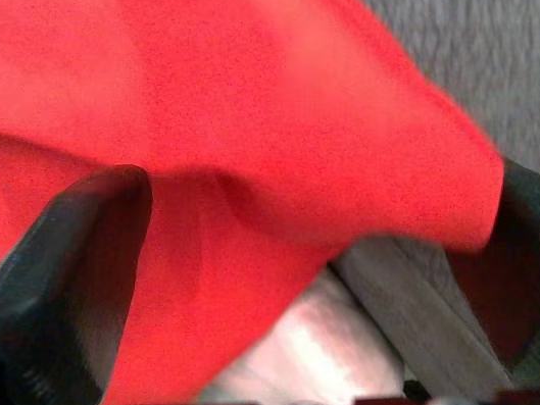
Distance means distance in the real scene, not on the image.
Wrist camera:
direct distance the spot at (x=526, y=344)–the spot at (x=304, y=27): 2.7in
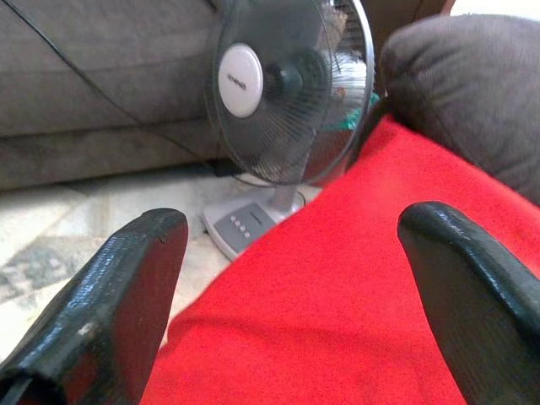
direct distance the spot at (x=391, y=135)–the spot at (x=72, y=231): 26.2in
